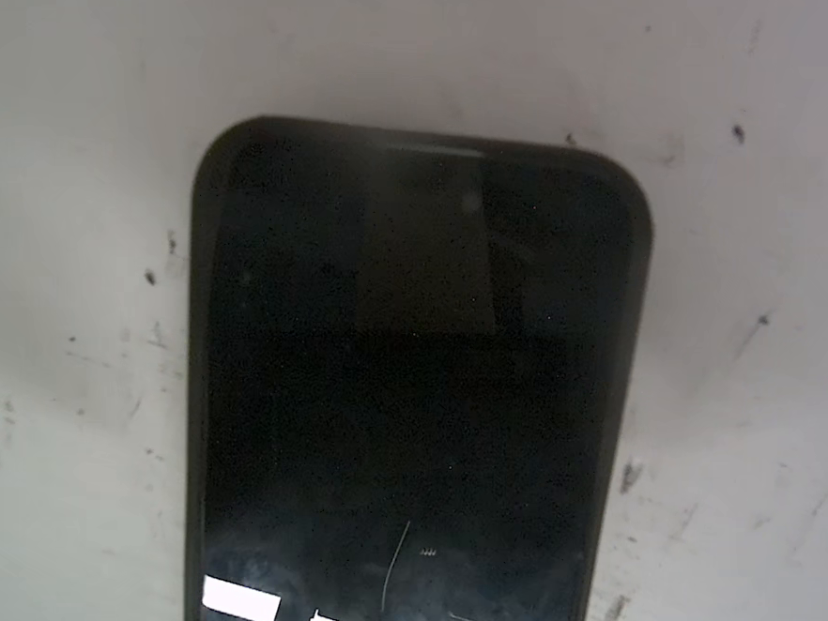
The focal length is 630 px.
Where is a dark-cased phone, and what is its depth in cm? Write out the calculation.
Pixel: (413, 401)
Edge pixels: (186, 502), (604, 513)
Apparent size = √((604 − 186)² + (513 − 502)²) = 418 px
Physical size ≈ 7.5 cm
Depth = focal length × physical size / apparent size = 630 × 7.5 / 418 = 11.3 cm
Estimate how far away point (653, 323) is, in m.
0.115
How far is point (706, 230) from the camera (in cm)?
11.1
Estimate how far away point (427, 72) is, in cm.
10.7
